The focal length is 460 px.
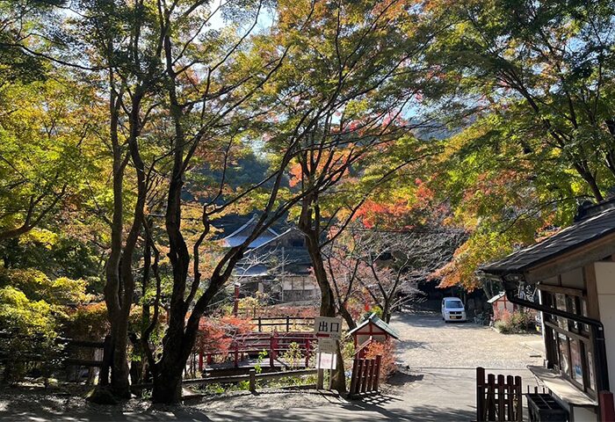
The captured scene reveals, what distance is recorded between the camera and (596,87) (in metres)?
9.60

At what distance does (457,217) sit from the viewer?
43.8ft

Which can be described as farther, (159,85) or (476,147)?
(476,147)

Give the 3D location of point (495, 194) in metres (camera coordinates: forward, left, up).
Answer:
(11.67, -4.74, 0.41)

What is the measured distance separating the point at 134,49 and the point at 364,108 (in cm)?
491

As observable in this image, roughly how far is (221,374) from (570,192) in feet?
43.1

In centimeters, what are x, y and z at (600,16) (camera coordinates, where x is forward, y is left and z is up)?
(830, -523, 348)

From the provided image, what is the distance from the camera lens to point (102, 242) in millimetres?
14039

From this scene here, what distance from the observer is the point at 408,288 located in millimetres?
25531

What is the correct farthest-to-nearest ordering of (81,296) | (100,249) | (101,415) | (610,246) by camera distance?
(100,249)
(81,296)
(101,415)
(610,246)

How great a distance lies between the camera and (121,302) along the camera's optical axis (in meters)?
10.8

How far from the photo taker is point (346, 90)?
32.5 ft

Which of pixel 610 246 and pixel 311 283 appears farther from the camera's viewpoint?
pixel 311 283

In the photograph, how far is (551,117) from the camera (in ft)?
30.7

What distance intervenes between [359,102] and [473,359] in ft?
44.8

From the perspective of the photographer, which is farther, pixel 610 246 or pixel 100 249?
pixel 100 249

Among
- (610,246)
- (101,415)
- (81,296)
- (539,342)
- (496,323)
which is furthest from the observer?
(496,323)

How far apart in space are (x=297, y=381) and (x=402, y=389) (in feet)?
10.5

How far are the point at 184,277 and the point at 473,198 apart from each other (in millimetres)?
7359

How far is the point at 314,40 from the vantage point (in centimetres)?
989

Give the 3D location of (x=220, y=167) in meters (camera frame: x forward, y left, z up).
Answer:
(12.57, 2.34, 1.18)

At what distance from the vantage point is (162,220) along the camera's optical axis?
1344 centimetres

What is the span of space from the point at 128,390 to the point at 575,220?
9.43 m
